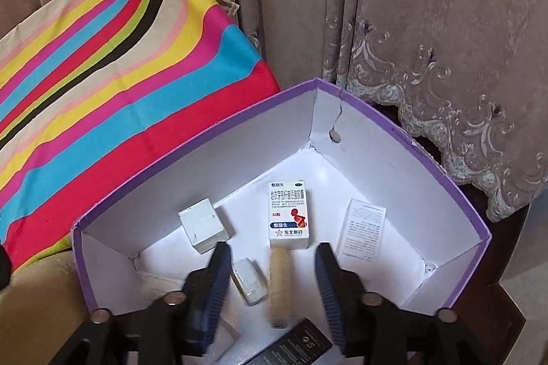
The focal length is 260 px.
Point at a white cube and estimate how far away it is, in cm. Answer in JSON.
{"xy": [204, 225], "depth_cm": 27.2}
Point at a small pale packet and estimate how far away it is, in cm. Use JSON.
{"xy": [249, 282], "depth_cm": 25.0}
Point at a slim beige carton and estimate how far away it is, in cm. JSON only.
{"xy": [280, 286], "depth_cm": 25.1}
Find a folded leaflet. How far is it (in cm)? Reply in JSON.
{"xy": [363, 229], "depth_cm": 25.9}
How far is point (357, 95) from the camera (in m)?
0.94
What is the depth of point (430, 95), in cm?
71.8
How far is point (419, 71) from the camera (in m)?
0.72
